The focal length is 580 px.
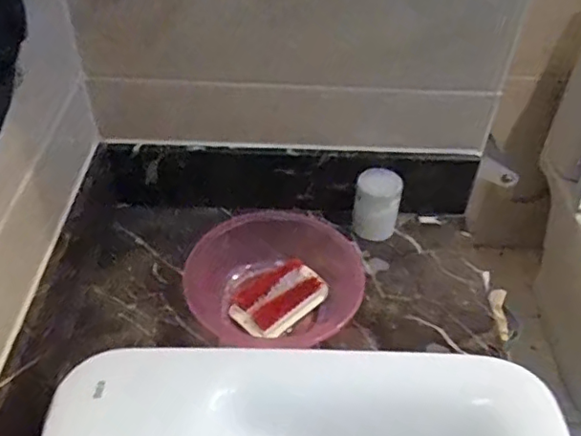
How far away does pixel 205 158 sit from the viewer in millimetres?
770

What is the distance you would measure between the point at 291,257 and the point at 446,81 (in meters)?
0.283

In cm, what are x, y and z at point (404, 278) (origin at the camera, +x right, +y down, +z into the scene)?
(14.6, 7.7, 74.0)

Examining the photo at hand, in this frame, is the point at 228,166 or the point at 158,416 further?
the point at 228,166

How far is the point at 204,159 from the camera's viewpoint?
770 millimetres

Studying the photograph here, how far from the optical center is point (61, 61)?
677 millimetres

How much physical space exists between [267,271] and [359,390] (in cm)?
20.4

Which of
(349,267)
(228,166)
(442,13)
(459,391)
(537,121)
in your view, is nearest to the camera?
(459,391)

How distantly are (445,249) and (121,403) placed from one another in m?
0.472

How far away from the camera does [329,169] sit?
0.781 metres

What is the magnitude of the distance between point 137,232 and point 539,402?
0.530m

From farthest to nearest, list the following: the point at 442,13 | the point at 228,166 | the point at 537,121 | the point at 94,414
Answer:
1. the point at 537,121
2. the point at 228,166
3. the point at 442,13
4. the point at 94,414

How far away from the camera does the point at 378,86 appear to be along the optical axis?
0.693 metres

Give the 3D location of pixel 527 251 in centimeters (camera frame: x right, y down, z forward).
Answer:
(62.7, 9.0, 153.3)

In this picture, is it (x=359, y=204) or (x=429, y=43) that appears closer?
(x=429, y=43)

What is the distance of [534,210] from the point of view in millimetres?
1437

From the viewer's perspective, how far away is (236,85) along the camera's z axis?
71.1cm

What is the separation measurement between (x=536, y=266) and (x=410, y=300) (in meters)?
0.964

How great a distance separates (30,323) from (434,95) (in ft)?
1.696

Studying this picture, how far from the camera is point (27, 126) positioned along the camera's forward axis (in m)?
0.694

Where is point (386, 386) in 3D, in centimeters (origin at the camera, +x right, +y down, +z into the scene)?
(9.0, 15.7, 54.1)

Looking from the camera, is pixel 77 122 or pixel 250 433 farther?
pixel 77 122

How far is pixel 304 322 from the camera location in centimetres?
69.9
